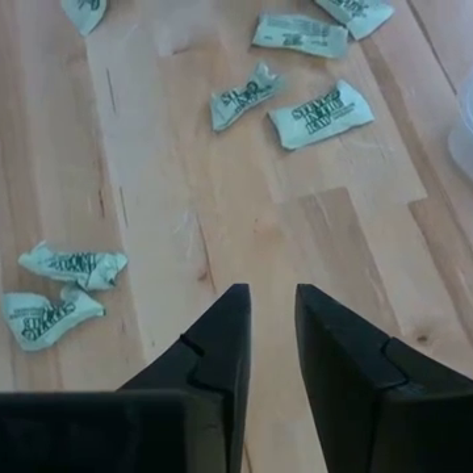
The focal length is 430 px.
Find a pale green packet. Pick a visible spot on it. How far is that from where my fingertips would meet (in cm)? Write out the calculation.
Where the fingertips would meet: pixel (281, 307), depth ≈ 10.9 cm
Pale green packet: pixel (309, 122), depth ≈ 25.8 cm
Forward = object depth - fingertip depth = 25.8 - 10.9 = 14.9 cm
Right of the fingertips ≈ 3.1 cm
Down from the fingertips ≈ -8.6 cm
Total distance = sqrt(forward^2 + right^2 + down^2) = sqrt(14.9^2 + 3.1^2 + (-8.6)^2) = 17.5 cm
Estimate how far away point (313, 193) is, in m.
0.250
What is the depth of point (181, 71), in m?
0.280
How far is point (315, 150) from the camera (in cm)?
25.8
